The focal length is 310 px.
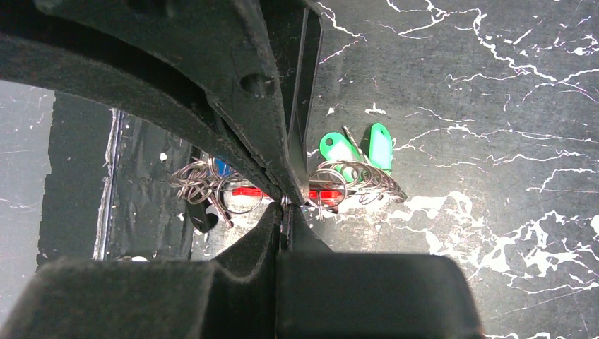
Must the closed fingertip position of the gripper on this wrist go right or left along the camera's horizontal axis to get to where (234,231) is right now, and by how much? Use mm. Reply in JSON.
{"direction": "left", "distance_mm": 44}

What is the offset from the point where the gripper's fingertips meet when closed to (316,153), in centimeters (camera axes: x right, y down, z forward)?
(2.1, -3.3, 9.2)

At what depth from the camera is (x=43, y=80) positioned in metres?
0.060

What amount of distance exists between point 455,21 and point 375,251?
190mm

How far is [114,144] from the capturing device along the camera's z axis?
246mm

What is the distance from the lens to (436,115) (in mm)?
238

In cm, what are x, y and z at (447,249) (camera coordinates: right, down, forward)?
(11.5, 6.0, 23.8)

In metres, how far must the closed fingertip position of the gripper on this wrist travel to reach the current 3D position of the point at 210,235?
0.119

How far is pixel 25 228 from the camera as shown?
0.816ft

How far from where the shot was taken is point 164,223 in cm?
24.9

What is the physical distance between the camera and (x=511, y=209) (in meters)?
0.236

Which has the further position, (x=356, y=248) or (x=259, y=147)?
(x=356, y=248)

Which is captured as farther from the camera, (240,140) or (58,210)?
(58,210)

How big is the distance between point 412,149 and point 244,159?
6.80 inches

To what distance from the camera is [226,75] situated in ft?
0.216

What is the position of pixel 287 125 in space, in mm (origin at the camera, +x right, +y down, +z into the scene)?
(-4, -17, 112)

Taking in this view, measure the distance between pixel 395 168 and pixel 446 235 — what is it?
6.6 centimetres

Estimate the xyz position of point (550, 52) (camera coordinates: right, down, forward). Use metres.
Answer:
(0.194, -0.093, 0.235)

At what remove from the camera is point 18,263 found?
0.816ft

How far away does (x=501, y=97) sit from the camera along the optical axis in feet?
0.775

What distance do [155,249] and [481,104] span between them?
0.285 meters

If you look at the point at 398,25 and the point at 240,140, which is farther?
the point at 398,25

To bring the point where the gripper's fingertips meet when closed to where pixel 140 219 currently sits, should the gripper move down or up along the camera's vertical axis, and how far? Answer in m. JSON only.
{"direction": "down", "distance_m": 0.021}

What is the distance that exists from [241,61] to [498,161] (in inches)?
9.51
